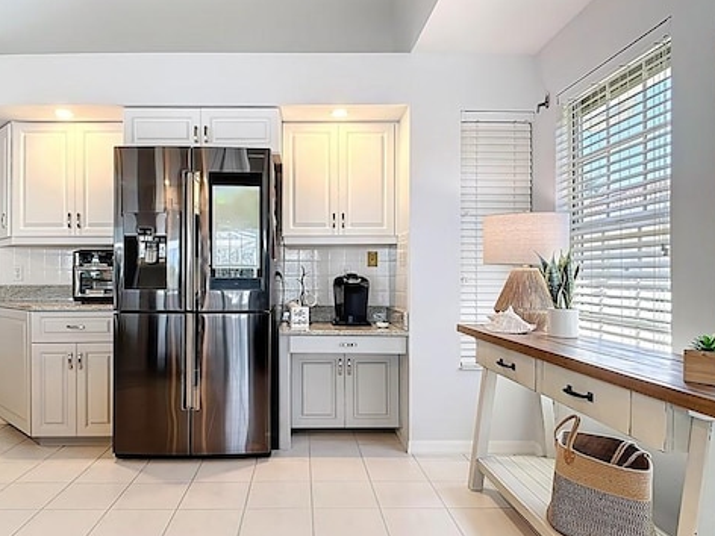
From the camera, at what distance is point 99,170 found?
3.69 meters

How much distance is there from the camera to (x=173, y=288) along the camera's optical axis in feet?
10.4

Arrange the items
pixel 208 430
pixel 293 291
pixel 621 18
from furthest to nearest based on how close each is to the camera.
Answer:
pixel 293 291 > pixel 208 430 > pixel 621 18

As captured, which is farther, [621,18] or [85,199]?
[85,199]

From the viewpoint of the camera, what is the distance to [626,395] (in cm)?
171

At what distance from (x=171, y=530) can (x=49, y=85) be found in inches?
106

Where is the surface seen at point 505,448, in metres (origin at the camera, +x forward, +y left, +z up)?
(3.55, -0.91, -1.13)

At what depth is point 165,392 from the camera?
3175 millimetres

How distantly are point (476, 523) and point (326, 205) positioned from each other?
2106 millimetres

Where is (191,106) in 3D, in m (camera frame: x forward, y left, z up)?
(3.39, 1.03, 1.00)

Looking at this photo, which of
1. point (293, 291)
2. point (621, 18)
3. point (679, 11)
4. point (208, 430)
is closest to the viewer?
point (679, 11)

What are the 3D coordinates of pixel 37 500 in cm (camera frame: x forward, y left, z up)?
(260, 157, -114)

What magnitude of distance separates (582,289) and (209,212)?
209 cm

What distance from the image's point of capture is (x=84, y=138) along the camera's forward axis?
12.0 feet

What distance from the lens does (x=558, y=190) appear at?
11.0 feet

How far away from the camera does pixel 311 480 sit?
9.75 ft

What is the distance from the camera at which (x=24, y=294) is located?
13.1ft

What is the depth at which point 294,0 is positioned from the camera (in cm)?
418

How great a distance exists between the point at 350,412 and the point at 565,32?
2.64 m

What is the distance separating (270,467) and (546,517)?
5.11ft

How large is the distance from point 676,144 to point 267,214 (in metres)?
2.02

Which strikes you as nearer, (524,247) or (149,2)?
(524,247)

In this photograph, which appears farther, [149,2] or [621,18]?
[149,2]
